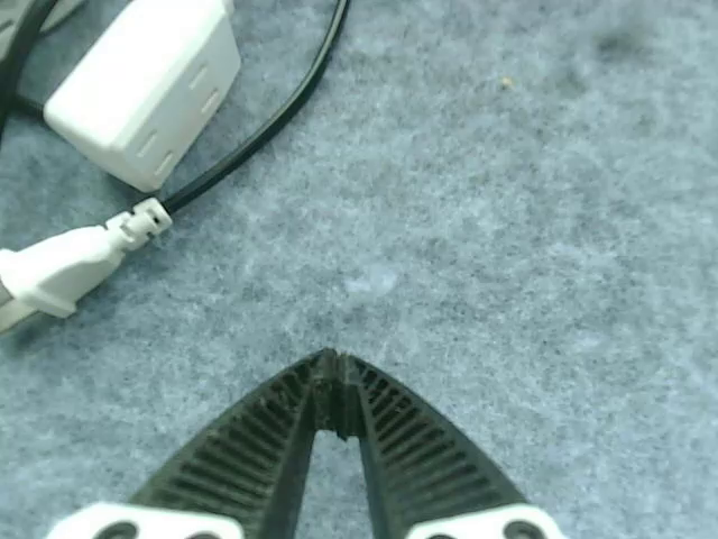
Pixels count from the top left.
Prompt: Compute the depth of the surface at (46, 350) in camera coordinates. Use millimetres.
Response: about 135 mm

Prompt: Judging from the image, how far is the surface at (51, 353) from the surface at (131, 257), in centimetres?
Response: about 3.2 cm

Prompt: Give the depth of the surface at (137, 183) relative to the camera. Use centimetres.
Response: about 13.3 cm

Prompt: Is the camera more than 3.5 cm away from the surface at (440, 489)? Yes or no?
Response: yes

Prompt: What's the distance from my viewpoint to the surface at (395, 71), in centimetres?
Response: about 14.9 cm

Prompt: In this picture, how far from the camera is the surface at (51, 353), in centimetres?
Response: about 13.5 cm

